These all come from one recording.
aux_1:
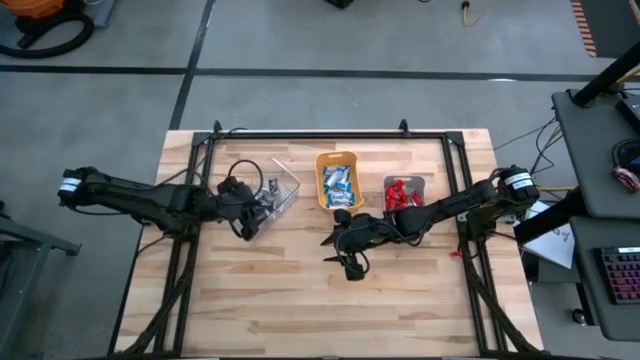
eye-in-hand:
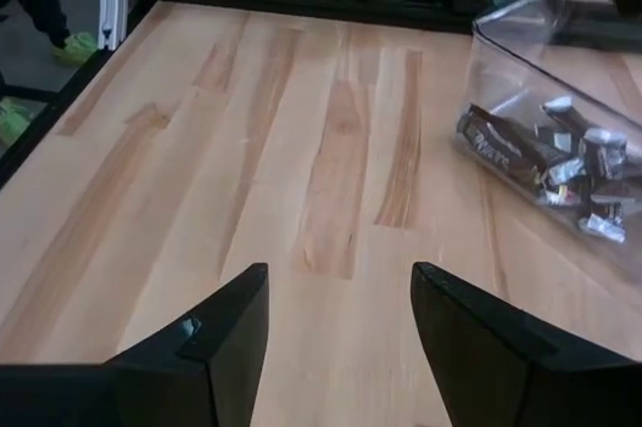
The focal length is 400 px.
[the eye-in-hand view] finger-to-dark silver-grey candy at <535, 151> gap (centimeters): 25.7
